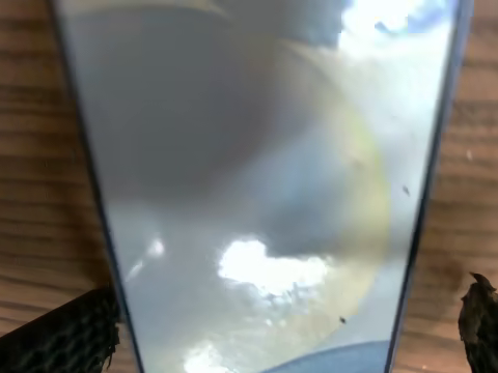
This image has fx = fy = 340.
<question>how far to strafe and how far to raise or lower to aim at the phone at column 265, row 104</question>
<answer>Shift it 1 millimetre left and 56 millimetres up.</answer>
